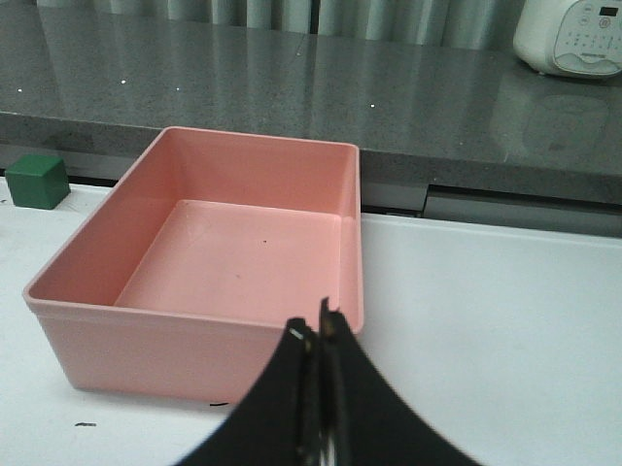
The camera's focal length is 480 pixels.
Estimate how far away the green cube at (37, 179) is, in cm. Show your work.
Real size ≈ 6.5 cm
Edges: (37, 155), (37, 207)
Size in the image = 207 - 155 = 52 px
Distance from the camera = focal length * real size / size in the image = 480 * 6.5 / 52 = 60.0 cm
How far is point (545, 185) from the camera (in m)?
0.60
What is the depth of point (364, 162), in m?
0.61
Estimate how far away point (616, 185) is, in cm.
59.1
